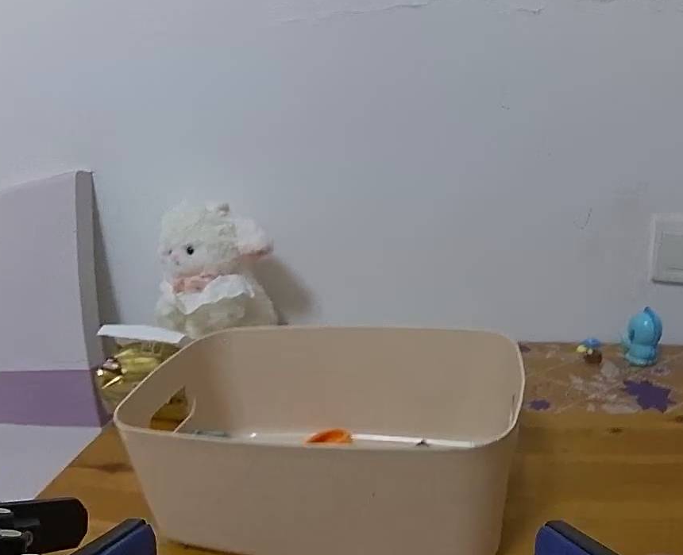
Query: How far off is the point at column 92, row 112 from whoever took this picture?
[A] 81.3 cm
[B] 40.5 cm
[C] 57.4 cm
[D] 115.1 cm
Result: [A] 81.3 cm
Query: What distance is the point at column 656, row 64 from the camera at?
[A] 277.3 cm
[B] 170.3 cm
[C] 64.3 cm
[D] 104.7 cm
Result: [C] 64.3 cm
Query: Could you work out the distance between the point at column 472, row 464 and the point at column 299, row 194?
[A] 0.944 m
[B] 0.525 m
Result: [B] 0.525 m
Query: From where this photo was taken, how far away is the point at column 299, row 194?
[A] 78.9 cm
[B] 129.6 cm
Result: [A] 78.9 cm
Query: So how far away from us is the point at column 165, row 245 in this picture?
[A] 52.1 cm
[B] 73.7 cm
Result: [B] 73.7 cm
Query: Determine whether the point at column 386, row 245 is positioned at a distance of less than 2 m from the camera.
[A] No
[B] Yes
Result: [B] Yes
